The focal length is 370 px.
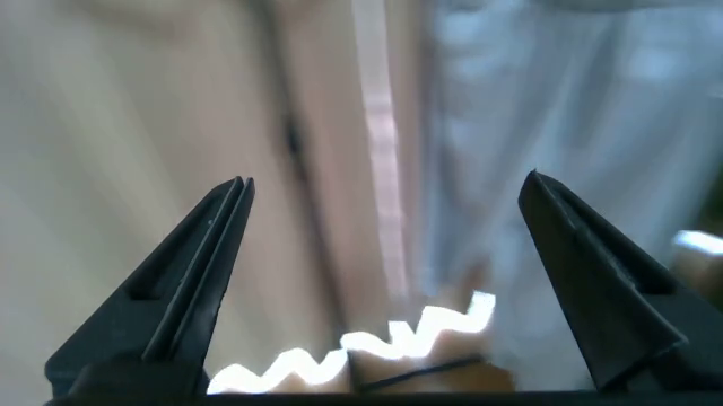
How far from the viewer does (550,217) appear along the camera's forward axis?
12.4 cm
